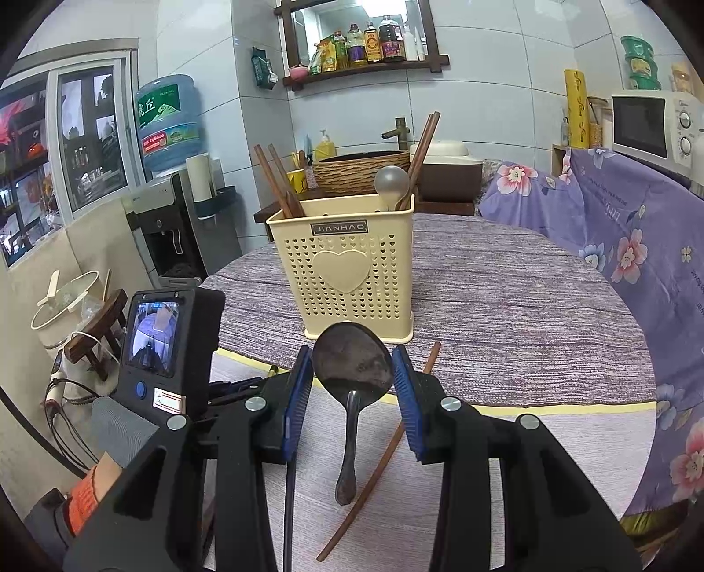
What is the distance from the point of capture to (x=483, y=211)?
0.744m

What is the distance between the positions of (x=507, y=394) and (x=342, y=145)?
4.144 ft

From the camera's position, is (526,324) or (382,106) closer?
(526,324)

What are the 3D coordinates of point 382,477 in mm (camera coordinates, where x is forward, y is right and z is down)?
(173, 23, 153)

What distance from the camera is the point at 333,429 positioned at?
0.219m

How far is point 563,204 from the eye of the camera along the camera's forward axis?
25.41 inches

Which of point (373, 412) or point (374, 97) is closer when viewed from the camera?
point (373, 412)

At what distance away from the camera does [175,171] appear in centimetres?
74.5

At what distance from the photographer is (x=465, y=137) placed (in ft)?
3.375

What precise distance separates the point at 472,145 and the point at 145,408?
1.346 meters

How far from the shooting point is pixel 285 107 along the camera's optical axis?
1.099 m

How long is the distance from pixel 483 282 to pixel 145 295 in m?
0.416

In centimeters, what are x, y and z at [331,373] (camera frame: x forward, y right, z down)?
(11.1, -0.9, 3.8)

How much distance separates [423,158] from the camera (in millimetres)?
258

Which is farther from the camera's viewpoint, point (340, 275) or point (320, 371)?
point (340, 275)

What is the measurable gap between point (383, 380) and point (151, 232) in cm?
116.8

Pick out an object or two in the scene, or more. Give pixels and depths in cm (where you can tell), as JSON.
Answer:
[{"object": "water dispenser", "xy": [176, 220]}, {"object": "dark spoon", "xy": [352, 370], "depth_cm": 10.8}, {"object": "round table", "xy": [506, 299], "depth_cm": 33.4}, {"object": "flowered purple cover", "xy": [629, 247]}, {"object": "holder", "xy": [348, 269], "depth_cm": 26.2}, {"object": "brown chopstick", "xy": [383, 458], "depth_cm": 18.8}]

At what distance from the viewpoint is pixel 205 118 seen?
0.852m
